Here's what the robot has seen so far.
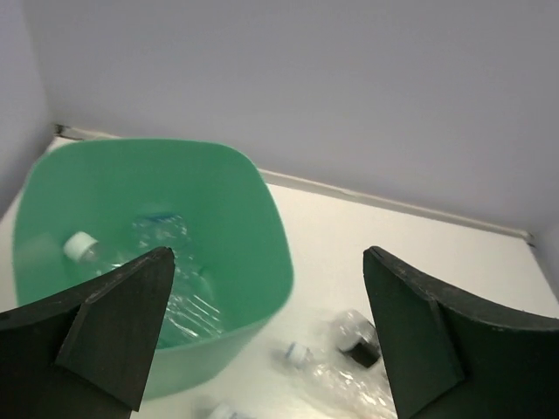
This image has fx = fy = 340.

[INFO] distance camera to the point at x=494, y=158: 70 cm.
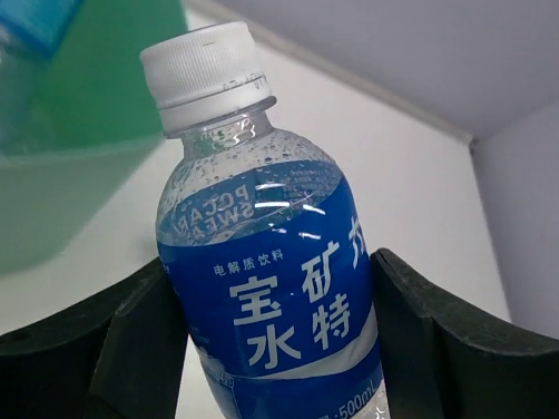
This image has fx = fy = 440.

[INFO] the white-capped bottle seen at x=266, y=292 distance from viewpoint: 10 cm.
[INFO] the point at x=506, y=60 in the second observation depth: 72 cm.
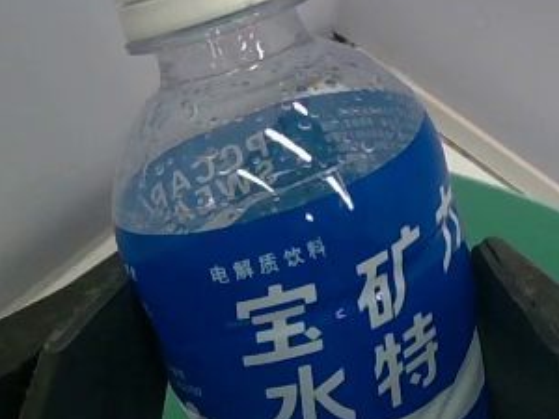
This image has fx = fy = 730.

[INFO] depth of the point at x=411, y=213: 11 cm.
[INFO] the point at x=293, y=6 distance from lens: 11 cm.
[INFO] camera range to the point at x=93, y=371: 10 cm.
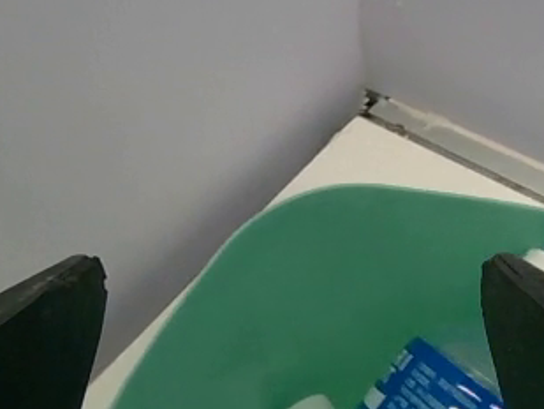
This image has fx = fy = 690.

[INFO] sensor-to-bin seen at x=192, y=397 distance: 24 cm.
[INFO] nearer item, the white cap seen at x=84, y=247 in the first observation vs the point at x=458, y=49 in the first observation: The white cap seen at x=84, y=247 in the first observation.
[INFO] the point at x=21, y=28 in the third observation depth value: 38 cm.
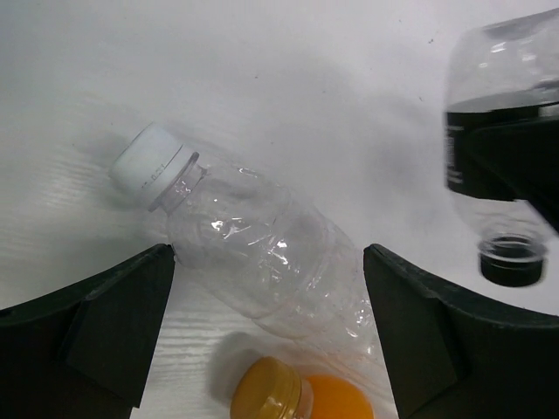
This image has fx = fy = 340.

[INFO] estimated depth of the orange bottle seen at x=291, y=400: 17 cm.
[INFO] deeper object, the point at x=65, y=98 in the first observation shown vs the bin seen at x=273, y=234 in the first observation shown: The point at x=65, y=98 in the first observation shown.
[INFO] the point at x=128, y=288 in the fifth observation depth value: 11 cm.
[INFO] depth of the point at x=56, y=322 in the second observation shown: 9 cm.
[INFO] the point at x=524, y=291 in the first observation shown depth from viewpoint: 75 cm.
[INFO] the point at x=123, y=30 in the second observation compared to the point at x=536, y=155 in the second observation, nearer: The point at x=123, y=30 in the second observation.
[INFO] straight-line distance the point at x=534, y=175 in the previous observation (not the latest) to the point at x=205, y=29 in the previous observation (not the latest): 29 cm.
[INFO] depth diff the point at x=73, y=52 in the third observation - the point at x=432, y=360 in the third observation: 31 cm.
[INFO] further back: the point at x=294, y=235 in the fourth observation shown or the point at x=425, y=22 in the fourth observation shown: The point at x=425, y=22 in the fourth observation shown.
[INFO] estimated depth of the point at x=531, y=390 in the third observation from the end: 10 cm.
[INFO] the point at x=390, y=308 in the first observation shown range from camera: 11 cm.
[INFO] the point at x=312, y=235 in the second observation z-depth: 11 cm.
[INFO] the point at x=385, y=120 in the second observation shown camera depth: 82 cm.
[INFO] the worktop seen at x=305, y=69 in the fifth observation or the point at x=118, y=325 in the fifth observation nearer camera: The point at x=118, y=325 in the fifth observation.
